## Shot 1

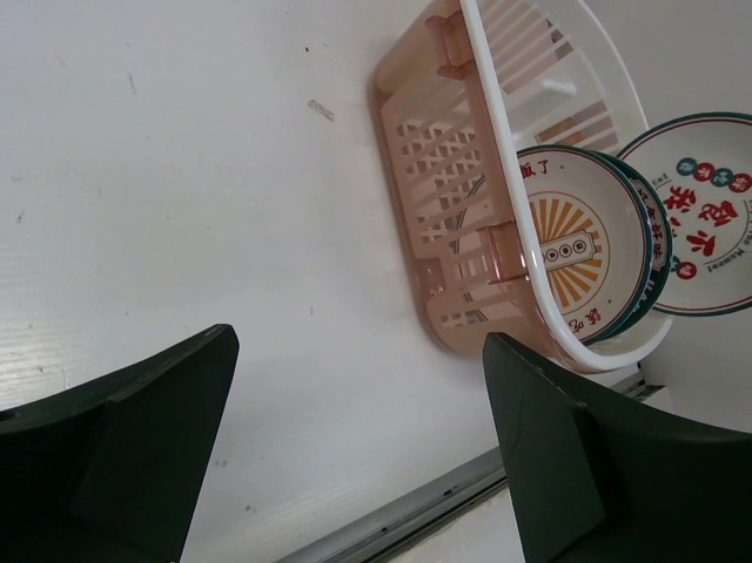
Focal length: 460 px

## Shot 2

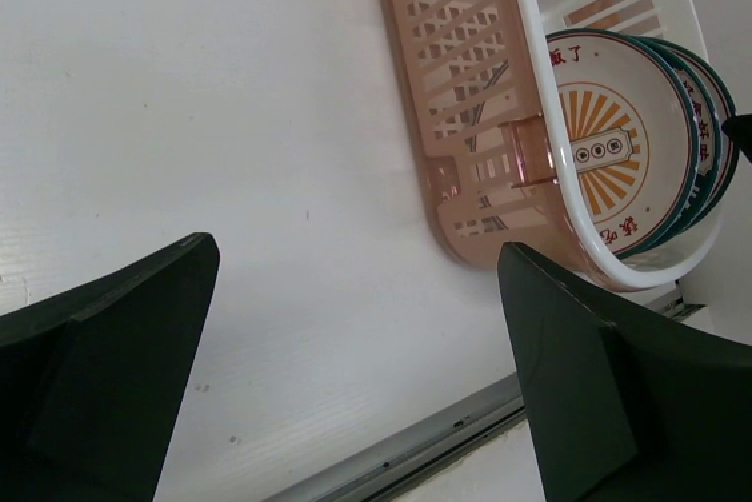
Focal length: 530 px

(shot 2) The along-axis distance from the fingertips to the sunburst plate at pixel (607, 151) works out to 21.8 cm.
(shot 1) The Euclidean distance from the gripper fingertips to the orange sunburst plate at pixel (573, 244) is 34.7 cm.
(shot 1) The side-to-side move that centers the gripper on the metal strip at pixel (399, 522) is 2.8 cm to the right.
